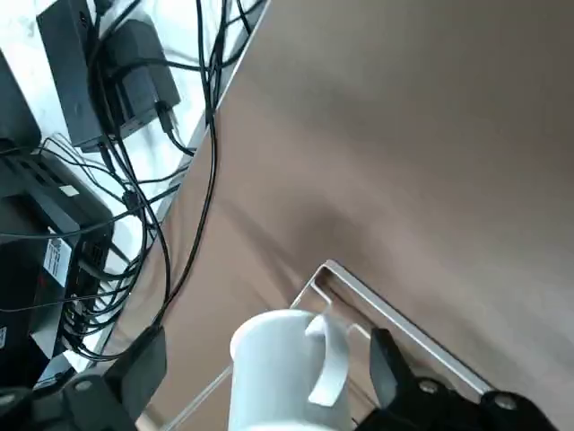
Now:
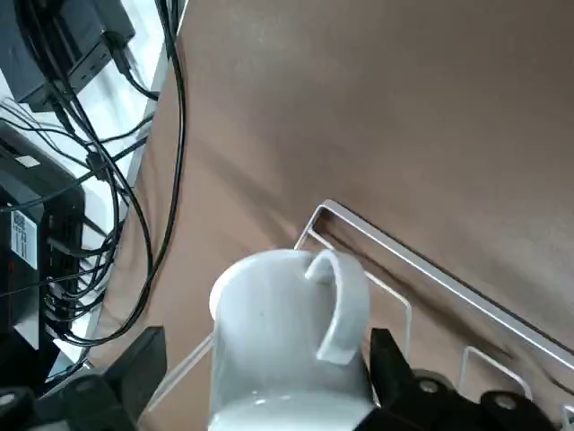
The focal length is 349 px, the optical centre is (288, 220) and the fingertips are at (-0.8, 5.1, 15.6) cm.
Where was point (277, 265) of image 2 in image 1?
[286, 324]
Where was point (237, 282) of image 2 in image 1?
[253, 335]
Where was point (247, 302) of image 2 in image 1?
[261, 352]
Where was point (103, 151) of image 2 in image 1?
[139, 191]
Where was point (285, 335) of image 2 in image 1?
[287, 380]
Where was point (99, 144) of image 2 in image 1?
[136, 185]
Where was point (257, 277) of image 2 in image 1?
[269, 333]
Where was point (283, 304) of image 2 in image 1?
[289, 358]
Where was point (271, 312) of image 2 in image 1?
[278, 361]
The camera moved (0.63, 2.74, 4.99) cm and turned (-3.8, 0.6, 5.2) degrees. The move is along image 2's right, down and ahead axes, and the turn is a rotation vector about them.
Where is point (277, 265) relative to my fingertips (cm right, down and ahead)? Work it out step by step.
In image 1: (286, 324)
Lens distortion: small
Corrected for the turn = (286, 324) rotated by (3.8, -0.6, -5.2) degrees = (291, 299)
Disparity in y = 299 - 265 = 34 px
Pixels from centre = 299 - 220 = 79 px
Depth = (focal length × move down - pixels from centre × move ahead) / disparity = (349 × 2.74 - 79 × 4.99) / 34 = (956.26 - 394.21) / 34 = 562.05 / 34 = 16.5 cm
Right of the camera = (x - centre x) × depth / focal length = (277 - 288) × 16.5 / 349 = -0.5 cm
Down from the camera = (y - centre y) × depth / focal length = (265 - 220) × 16.5 / 349 = 2.1 cm
Offset = (right, down, depth) - fingertips = (-0.5, 2.1, 16.5) - (-0.8, 5.1, 15.6) = (0.3, -3.0, 0.9) cm
Between the fingers? no
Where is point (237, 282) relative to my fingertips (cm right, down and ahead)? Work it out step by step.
In image 1: (253, 335)
Lens distortion: small
Corrected for the turn = (253, 335) rotated by (3.8, -0.6, -5.2) degrees = (259, 313)
Disparity in y = 313 - 282 = 31 px
Pixels from centre = 313 - 220 = 93 px
Depth = (focal length × move down - pixels from centre × move ahead) / disparity = (349 × 2.74 - 93 × 4.99) / 31 = (956.26 - 464.07) / 31 = 492.19 / 31 = 15.9 cm
Right of the camera = (x - centre x) × depth / focal length = (237 - 288) × 15.9 / 349 = -2.3 cm
Down from the camera = (y - centre y) × depth / focal length = (282 - 220) × 15.9 / 349 = 2.8 cm
Offset = (right, down, depth) - fingertips = (-2.3, 2.8, 15.9) - (-0.8, 5.1, 15.6) = (-1.5, -2.3, 0.3) cm
Between the fingers? no
